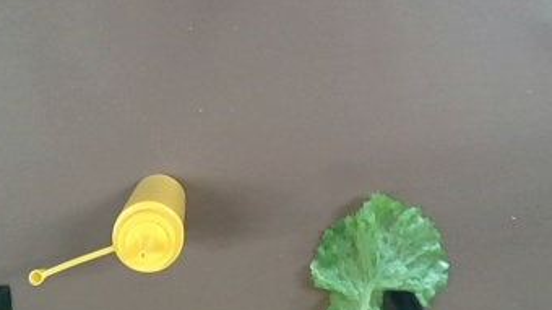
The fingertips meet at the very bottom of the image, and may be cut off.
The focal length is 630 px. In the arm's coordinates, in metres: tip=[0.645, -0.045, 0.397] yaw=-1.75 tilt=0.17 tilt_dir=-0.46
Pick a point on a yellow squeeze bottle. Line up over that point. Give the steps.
Yellow squeeze bottle: pixel (148, 236)
Where the gripper would land: (207, 164)
Offset right in the image ≈ -0.039 m
Offset up in the image ≈ -0.032 m
Image right, in the arm's axes = (cos(yaw), sin(yaw)) = (cos(-1.75), sin(-1.75)) = (-0.178, -0.984)
Image up, in the arm's axes = (-sin(yaw), cos(yaw)) = (0.984, -0.178)
Move = offset right × image right + offset up × image up = -0.039 × (-0.178, -0.984) + (-0.032) × (0.984, -0.178) = (-0.025, 0.044) m
Goal = tip + move = (0.645, -0.045) + (-0.025, 0.044) = (0.620, -0.001) m
Distance to move = √((-0.025)² + 0.044²) = 0.051 m
Lined up before moving (within 0.02 m)? 0.051 ≥ 0.02, so no
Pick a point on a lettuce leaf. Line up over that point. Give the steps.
Lettuce leaf: pixel (387, 247)
Where the gripper would land: (207, 164)
Offset right in the image ≈ 0.158 m
Offset up in the image ≈ -0.075 m
Image right, in the arm's axes = (cos(yaw), sin(yaw)) = (cos(-1.75), sin(-1.75)) = (-0.178, -0.984)
Image up, in the arm's axes = (-sin(yaw), cos(yaw)) = (0.984, -0.178)
Move = offset right × image right + offset up × image up = 0.158 × (-0.178, -0.984) + (-0.075) × (0.984, -0.178) = (-0.102, -0.142) m
Goal = tip + move = (0.645, -0.045) + (-0.102, -0.142) = (0.543, -0.187) m
Distance to move = √((-0.102)² + (-0.142)²) = 0.175 m
Lined up before moving (within 0.02 m)? 0.175 ≥ 0.02, so no
